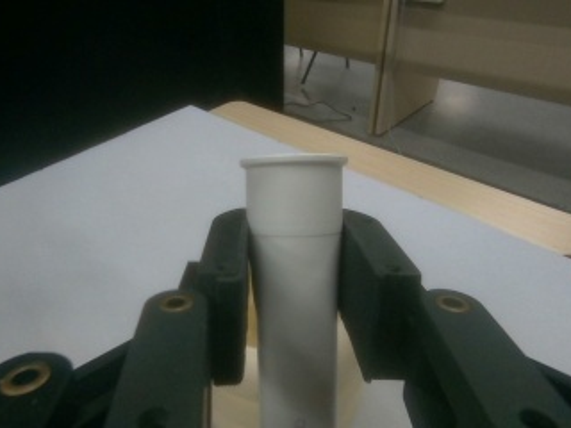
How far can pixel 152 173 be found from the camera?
47.3 centimetres

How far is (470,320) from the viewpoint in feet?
0.218

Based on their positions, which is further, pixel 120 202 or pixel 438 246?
pixel 120 202

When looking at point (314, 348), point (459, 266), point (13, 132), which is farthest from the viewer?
point (13, 132)

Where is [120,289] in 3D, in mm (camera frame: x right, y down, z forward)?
(-144, 66, 328)

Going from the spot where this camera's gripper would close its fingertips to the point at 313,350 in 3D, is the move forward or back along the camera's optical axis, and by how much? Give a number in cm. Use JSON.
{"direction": "back", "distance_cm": 3.0}

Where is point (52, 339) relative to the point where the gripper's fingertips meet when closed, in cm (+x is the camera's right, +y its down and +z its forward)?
(-18.2, 9.2, 17.6)

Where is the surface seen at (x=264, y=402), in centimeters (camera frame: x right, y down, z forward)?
(-0.4, 4.1, 8.3)

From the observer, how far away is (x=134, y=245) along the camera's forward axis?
372 mm

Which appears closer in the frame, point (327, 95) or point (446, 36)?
point (446, 36)

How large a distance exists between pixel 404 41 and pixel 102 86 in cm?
135.4

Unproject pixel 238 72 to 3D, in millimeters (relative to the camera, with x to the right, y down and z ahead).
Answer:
(-161, -480, 1301)

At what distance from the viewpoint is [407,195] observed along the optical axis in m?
0.431

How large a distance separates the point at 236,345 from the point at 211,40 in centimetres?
122.7

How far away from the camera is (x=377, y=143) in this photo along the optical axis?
76.40 inches

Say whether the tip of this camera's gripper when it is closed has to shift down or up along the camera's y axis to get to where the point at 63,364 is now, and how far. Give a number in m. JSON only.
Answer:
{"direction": "down", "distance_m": 0.017}

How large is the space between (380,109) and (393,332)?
1948 mm

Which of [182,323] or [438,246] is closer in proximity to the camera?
[182,323]

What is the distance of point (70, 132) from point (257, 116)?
1.637ft

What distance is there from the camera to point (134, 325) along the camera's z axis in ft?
0.983

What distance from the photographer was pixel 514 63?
1.534m

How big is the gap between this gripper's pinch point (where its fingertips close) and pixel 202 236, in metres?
0.283

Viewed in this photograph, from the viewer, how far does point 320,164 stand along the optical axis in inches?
3.35

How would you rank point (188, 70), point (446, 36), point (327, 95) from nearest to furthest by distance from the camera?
point (188, 70)
point (446, 36)
point (327, 95)

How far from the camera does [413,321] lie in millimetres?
71

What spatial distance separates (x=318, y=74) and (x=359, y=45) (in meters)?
0.830

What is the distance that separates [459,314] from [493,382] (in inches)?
0.65
